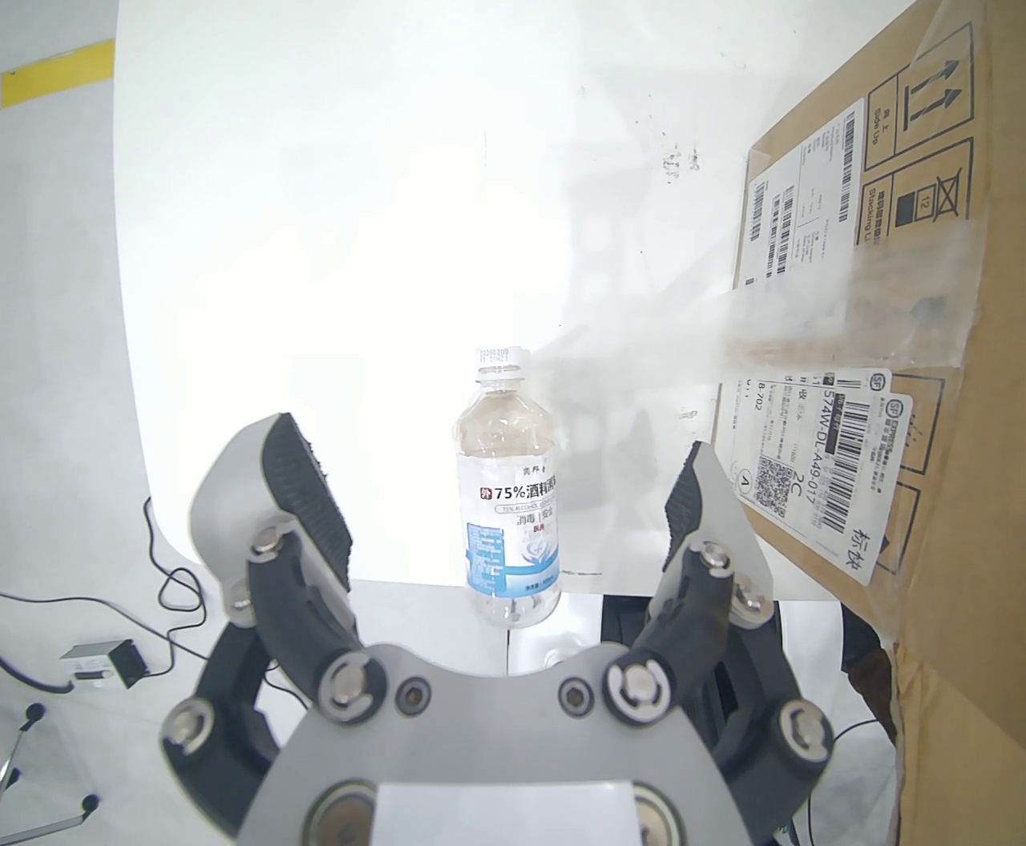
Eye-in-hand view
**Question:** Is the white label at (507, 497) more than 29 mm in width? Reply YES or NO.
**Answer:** YES

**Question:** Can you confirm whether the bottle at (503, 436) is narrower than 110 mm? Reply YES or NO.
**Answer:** YES

